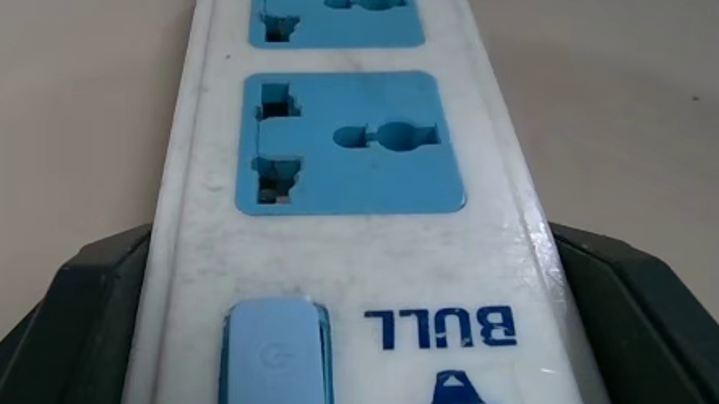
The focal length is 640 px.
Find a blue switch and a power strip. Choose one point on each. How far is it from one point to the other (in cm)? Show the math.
Blue switch: pixel (275, 380), depth ≈ 6.9 cm
Power strip: pixel (354, 286), depth ≈ 8.0 cm
Offset in the image plane ≈ 1.3 cm
Depth offset = 8.0 - 6.9 = 1.1 cm
Distance = √(offset in the image plane² + depth offset²) = √(1.3² + 1.1²) = 1.7 cm
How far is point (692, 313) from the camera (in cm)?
6.6
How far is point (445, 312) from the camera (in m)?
0.077
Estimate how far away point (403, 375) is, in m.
0.072
